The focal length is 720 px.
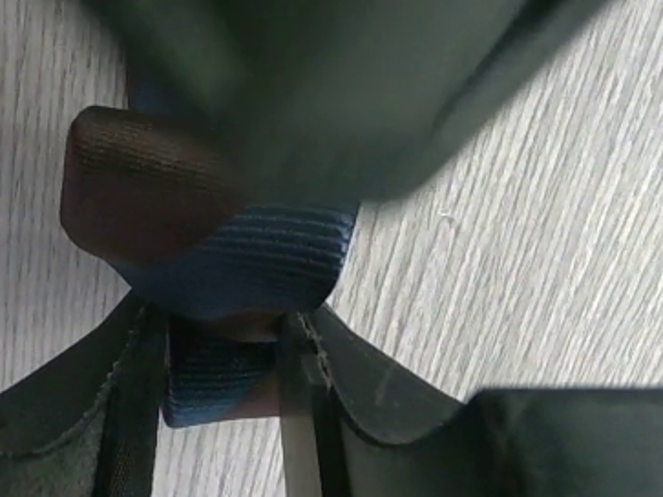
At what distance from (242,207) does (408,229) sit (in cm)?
7.6

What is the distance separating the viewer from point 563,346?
0.195m

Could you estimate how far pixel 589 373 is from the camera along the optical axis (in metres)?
0.202

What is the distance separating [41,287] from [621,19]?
0.133 meters

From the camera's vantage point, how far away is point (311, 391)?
0.088 meters

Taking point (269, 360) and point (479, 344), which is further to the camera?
point (479, 344)

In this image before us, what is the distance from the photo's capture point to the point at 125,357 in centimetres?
9.5

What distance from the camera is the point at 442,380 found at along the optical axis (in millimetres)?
188

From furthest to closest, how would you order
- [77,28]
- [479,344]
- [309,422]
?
[479,344]
[77,28]
[309,422]

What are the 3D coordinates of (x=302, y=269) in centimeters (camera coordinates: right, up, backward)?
(-0.4, -0.3, -9.2)

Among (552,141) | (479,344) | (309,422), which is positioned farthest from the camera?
(479,344)

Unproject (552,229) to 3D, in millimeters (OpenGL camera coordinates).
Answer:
(51, 5, -175)

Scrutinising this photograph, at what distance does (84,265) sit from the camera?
14.4 cm

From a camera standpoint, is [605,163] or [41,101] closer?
[41,101]

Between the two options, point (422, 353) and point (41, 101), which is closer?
point (41, 101)

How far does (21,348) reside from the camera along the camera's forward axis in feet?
0.487

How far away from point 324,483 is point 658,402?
49 mm

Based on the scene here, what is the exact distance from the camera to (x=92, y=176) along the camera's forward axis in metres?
0.085

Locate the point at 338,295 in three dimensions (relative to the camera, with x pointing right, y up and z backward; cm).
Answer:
(0.1, -1.0, -16.6)

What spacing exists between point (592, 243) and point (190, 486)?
11.5 centimetres

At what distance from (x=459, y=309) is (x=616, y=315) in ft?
0.148

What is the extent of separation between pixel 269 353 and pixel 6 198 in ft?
0.194

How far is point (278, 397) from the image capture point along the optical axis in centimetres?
13.5
